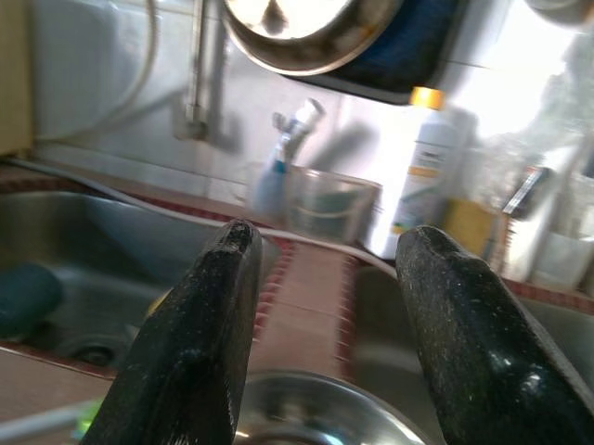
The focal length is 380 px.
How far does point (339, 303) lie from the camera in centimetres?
37.5

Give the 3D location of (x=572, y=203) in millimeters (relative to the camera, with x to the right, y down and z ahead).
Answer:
(357, -19, 481)

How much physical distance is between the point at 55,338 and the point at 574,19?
31.01 inches

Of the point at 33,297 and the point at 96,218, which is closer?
the point at 33,297

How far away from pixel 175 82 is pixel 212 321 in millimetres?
603

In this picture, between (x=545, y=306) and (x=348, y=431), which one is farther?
(x=545, y=306)

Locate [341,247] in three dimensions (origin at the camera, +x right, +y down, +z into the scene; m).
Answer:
(0.059, 0.038, 0.501)

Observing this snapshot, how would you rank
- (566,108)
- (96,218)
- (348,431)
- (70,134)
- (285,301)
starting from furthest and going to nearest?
(70,134)
(96,218)
(566,108)
(285,301)
(348,431)

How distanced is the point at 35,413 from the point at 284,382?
0.134m

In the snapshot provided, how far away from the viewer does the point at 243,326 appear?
0.077 metres

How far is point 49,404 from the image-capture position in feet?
0.670

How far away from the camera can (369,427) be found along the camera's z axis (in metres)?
0.204

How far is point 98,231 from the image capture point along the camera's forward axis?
57.1 cm

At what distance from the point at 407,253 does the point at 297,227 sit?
0.410 m

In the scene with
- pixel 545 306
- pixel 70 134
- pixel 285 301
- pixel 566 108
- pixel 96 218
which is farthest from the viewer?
pixel 70 134

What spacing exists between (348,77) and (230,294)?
1.653 feet

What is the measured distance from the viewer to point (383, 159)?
510mm

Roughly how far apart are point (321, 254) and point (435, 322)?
0.412m

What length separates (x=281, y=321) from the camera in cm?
32.5

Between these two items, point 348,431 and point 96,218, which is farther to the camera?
point 96,218

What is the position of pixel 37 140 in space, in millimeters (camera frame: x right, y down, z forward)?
(-447, -135, 641)

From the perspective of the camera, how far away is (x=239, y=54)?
1.853 feet

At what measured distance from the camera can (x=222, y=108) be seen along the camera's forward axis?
590 mm
